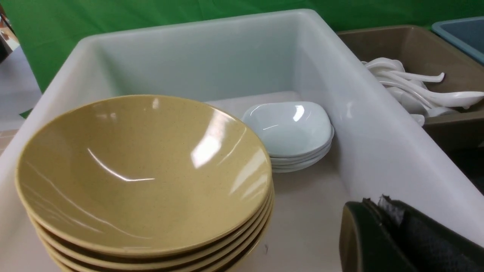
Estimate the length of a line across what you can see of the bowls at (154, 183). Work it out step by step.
Physical span ≈ 20.7 cm
Opposite edges: (15, 183), (272, 183)
Apparent span = 272 − 15 = 257 px
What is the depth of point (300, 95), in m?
0.639
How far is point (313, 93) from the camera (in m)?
0.563
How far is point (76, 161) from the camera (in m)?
0.343
